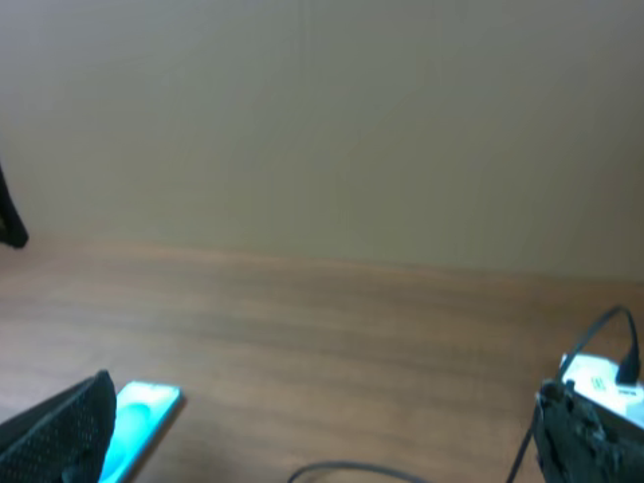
Query: How far away does the point at [573, 454] sit from the point where this was shot?
Result: Roughly 0.081 m.
Query: Figure out whether the point at [179, 157] or the point at [553, 215] is nearer the camera.
Result: The point at [553, 215] is closer.
Query: The point at [319, 289] vs the point at [187, 252]: is the first one nearer the camera?
Result: Yes.
